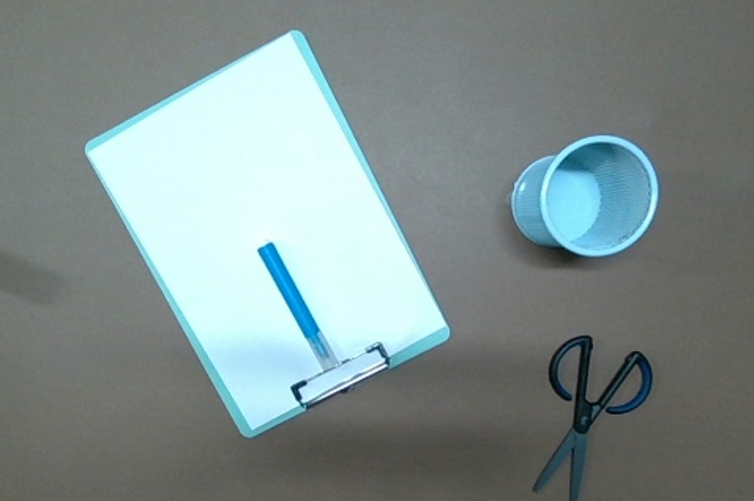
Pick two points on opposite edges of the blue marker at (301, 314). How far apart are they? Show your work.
Actual size ≈ 12.8 cm
Edges: (264, 246), (331, 368)
Size in the image = √((331 - 264)² + (368 - 246)²) = 139 px
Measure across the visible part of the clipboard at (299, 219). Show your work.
Actual size ≈ 22.2 cm
Edges: (161, 289), (375, 182)
Size in the image = √((375 - 161)² + (289 - 182)²) = 239 px
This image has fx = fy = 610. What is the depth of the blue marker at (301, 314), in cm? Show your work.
Distance from the camera = focal length · actual size / size in the image = 610 · 12.8 / 139 = 56.2 cm
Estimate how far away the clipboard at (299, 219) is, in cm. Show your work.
Distance from the camera = focal length · actual size / size in the image = 610 · 22.2 / 239 = 56.7 cm
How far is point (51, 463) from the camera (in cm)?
59.4
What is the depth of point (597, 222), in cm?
53.7
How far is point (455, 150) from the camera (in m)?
0.549
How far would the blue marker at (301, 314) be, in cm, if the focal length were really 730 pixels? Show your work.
Distance from the camera = focal length · actual size / size in the image = 730 · 12.8 / 139 = 67.2 cm
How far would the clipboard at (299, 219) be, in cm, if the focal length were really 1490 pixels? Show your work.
Distance from the camera = focal length · actual size / size in the image = 1490 · 22.2 / 239 = 138.4 cm
